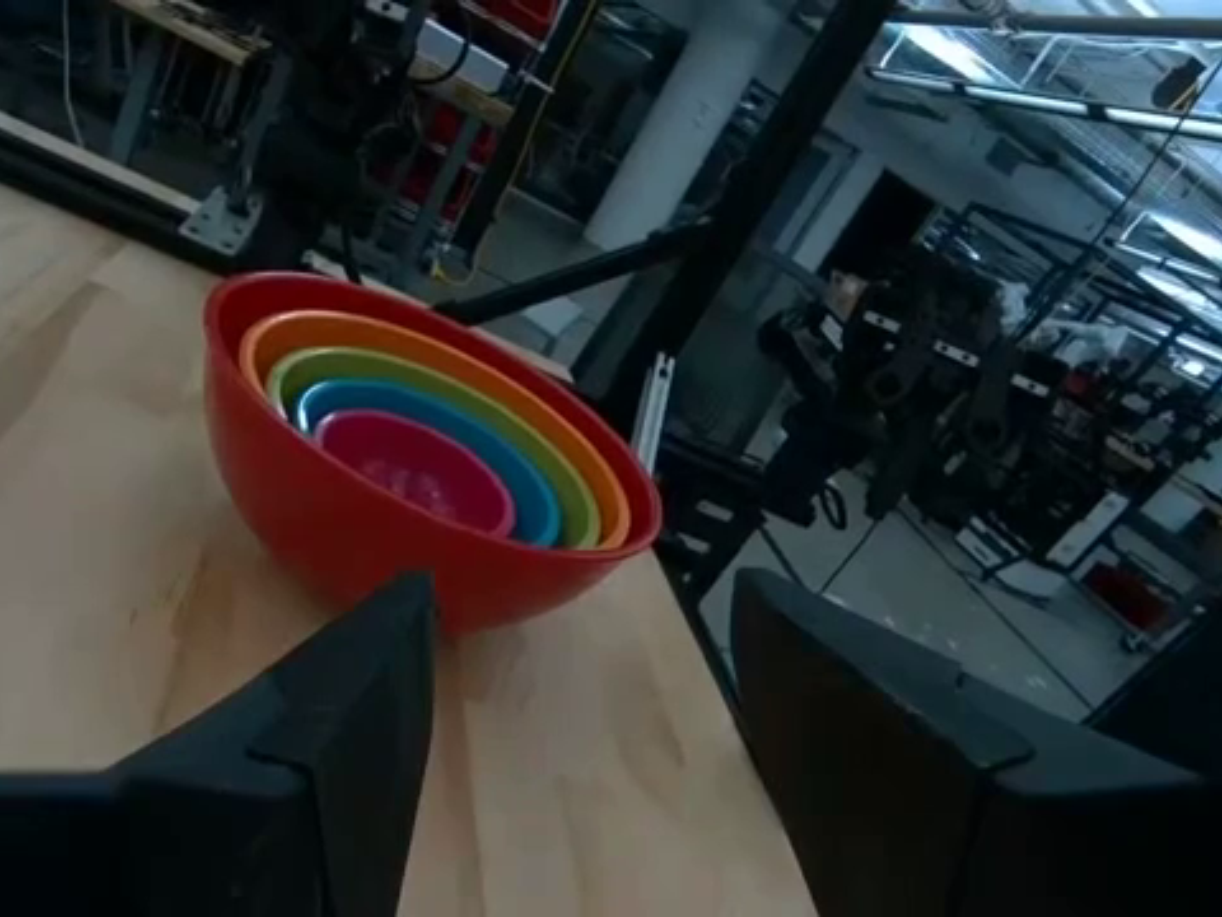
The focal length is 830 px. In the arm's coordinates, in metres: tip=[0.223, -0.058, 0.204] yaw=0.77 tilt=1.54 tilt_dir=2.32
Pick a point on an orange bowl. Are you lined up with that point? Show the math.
Orange bowl: pixel (304, 329)
Where the gripper would land if lowered vertically: below the image
Offset right in the image ≈ -0.097 m
Offset up in the image ≈ 0.366 m
Image right, in the arm's axes = (cos(yaw), sin(yaw)) = (cos(0.77), sin(0.77)) = (0.718, 0.696)
Image up, in the arm's axes = (-sin(yaw), cos(yaw)) = (-0.696, 0.718)
Move = offset right · image right + offset up · image up = -0.097 · (0.718, 0.696) + 0.366 · (-0.696, 0.718) = (-0.324, 0.195) m
New position = tip + move = (0.223, -0.058) + (-0.324, 0.195) = (-0.101, 0.137) m
Distance to move = √((-0.324)² + 0.195²) = 0.378 m
Lined up (within 0.02 m)? 0.378 ≥ 0.02, so no
